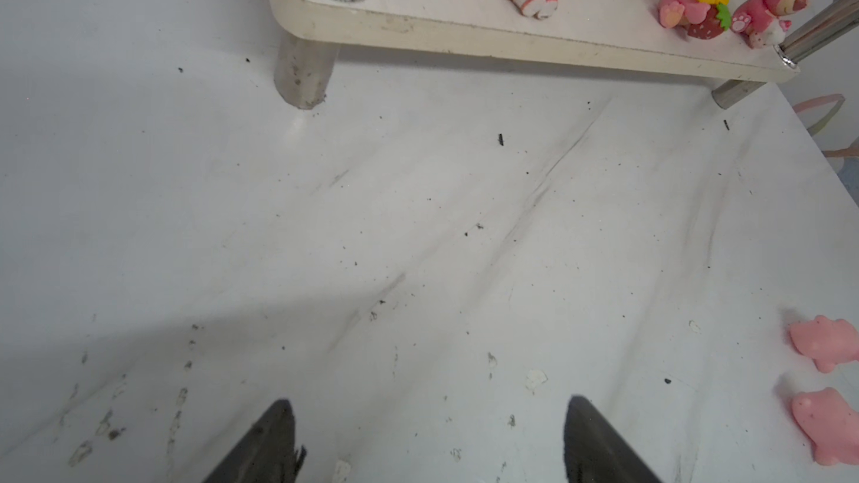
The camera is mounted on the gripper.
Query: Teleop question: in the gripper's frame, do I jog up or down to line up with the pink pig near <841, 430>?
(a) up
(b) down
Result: (b) down
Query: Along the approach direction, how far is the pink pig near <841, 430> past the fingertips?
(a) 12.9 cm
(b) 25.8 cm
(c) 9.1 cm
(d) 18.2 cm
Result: (c) 9.1 cm
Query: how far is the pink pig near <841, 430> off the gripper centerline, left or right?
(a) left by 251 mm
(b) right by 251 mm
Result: (b) right by 251 mm
